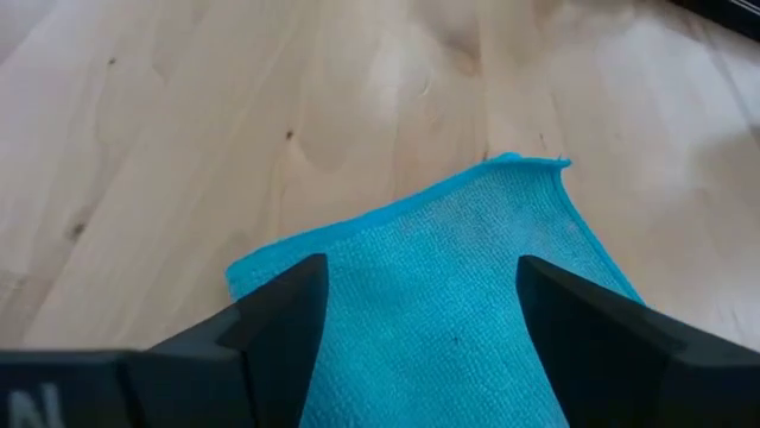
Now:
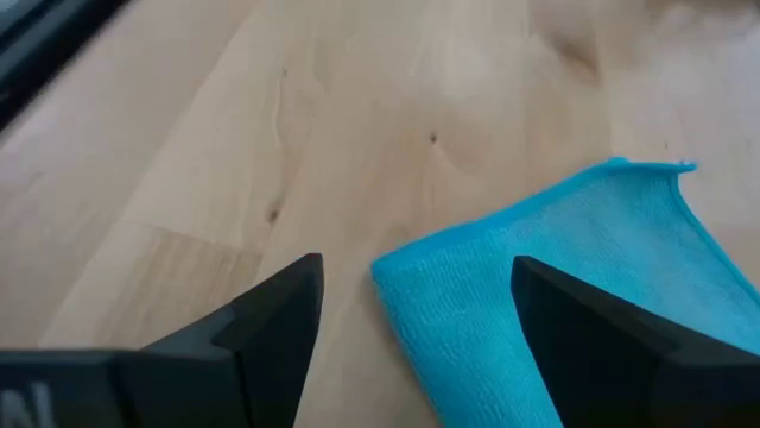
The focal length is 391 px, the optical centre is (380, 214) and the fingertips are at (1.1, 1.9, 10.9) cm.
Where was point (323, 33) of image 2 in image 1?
[167, 20]
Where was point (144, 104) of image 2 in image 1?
out of view
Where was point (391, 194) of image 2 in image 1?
[232, 199]
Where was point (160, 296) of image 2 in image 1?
out of view
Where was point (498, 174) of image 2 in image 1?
[362, 171]
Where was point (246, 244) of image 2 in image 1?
[33, 267]
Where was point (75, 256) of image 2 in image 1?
out of view
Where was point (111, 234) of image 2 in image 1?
out of view
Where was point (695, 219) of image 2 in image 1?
[575, 212]
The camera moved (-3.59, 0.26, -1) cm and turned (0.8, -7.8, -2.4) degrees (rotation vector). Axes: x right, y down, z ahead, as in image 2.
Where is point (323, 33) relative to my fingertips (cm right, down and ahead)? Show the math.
Same point in image 1: (167, 20)
Lens distortion: small
Corrected for the turn = (167, 20) rotated by (-0.8, 7.8, 2.4) degrees = (240, 31)
Parallax in x = 240 - 323 = -83 px
Pixels from centre = 240 - 380 = -140 px
Depth = (focal length * move right - pixels from centre * move ahead) / parallax = (391 * (-3.59) - (-140) * (-1)) / (-83) = (-1403.69 - 140) / (-83) = -1543.69 / (-83) = 18.6 cm
Right of the camera = (x - centre x) * depth / focal length = (323 - 380) * 18.6 / 391 = -2.7 cm
Down from the camera = (y - centre y) * depth / focal length = (33 - 214) * 18.6 / 391 = -8.6 cm
Offset = (right, down, depth) - fingertips = (-2.7, -8.6, 18.6) - (1.1, 1.9, 10.9) = (-3.8, -10.5, 7.7) cm
If I closed now, would that point be between the fingertips? no
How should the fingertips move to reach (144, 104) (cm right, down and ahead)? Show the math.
Same point in image 1: out of view, so can't triangulate
Depth ≈ 14.0 cm
Right of the camera ≈ -8.6 cm
Down from the camera ≈ -4.0 cm
Offset = (right, down, depth) - fingertips = (-8.6, -4.0, 14.0) - (1.1, 1.9, 10.9) = (-9.7, -5.9, 3.1) cm
If I closed now, would that point be between the fingertips? no
